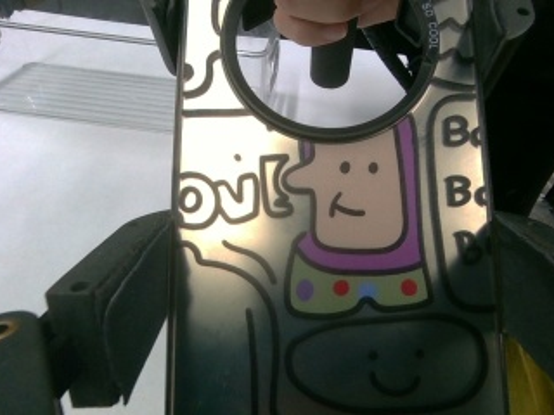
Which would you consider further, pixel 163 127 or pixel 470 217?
pixel 163 127

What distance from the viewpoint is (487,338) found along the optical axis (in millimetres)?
78

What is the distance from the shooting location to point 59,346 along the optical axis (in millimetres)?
60

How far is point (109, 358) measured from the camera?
0.208 feet

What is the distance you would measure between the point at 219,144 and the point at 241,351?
46mm

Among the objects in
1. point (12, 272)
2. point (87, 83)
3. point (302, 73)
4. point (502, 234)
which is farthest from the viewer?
point (302, 73)

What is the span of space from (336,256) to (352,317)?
0.013m

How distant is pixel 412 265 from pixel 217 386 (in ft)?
0.159

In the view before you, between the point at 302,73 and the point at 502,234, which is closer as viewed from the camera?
the point at 502,234

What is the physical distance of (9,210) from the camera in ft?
0.771

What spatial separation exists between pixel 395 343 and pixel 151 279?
0.172 feet

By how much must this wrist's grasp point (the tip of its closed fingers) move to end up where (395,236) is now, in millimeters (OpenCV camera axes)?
(12, -1, -31)

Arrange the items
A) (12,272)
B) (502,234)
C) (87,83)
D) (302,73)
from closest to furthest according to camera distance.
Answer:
(502,234), (12,272), (87,83), (302,73)

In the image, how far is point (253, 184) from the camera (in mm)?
84

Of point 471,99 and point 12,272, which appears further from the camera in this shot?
point 12,272

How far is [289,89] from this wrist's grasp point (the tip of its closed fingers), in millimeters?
301

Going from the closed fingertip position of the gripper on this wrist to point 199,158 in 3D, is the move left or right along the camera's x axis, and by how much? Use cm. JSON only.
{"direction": "left", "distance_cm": 3.2}

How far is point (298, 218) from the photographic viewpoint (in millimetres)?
83

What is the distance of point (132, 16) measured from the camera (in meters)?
0.338

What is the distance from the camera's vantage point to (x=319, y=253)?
81mm

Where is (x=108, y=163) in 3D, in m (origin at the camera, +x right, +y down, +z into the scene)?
(-0.121, -0.032, 0.275)

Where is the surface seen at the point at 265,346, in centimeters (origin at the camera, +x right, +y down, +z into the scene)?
(-0.2, 2.9, 7.9)

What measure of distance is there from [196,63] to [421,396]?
90 mm

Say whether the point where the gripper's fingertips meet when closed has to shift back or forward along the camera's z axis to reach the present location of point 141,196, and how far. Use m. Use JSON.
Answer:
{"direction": "forward", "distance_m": 0.138}

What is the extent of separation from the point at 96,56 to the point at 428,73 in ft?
0.832

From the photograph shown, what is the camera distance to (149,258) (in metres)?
0.076

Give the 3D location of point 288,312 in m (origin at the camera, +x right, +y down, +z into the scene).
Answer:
(0.002, 0.022, 0.080)
